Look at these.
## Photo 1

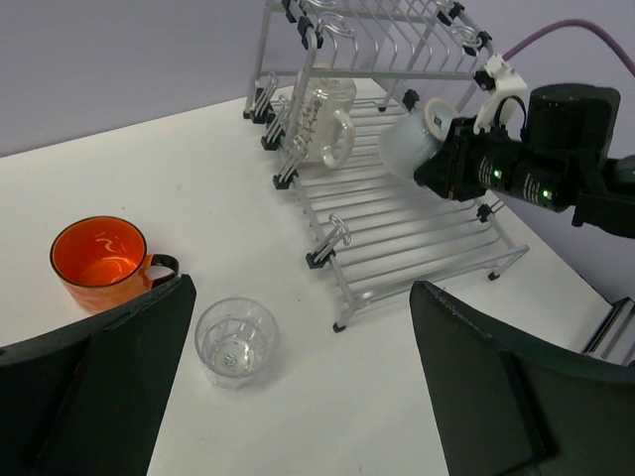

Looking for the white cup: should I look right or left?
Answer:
right
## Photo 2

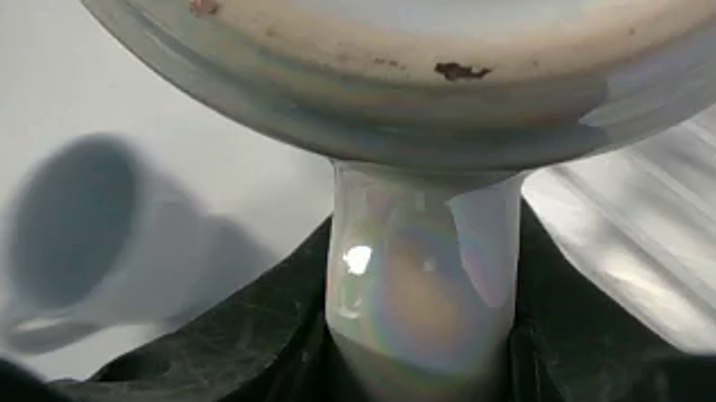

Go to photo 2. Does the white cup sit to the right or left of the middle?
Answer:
left
